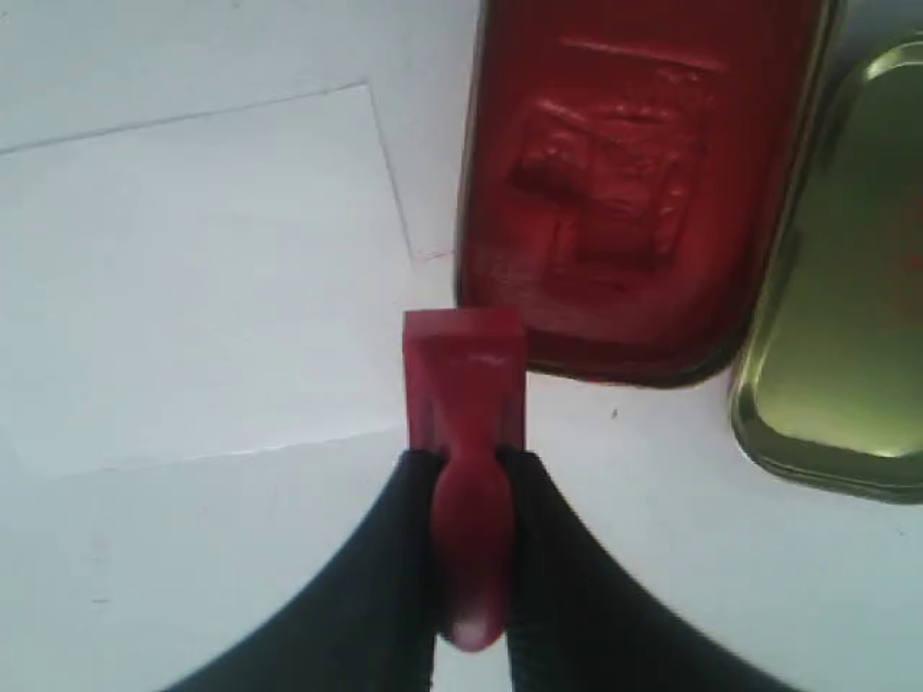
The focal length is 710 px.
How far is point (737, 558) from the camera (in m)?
0.242
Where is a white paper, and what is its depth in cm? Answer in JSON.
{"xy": [204, 276], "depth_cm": 21.7}
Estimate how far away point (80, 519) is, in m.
0.252
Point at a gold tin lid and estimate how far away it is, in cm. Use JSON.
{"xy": [844, 289], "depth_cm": 21.0}
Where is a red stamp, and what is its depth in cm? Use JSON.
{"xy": [465, 381], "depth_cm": 10.9}
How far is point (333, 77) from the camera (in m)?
0.196
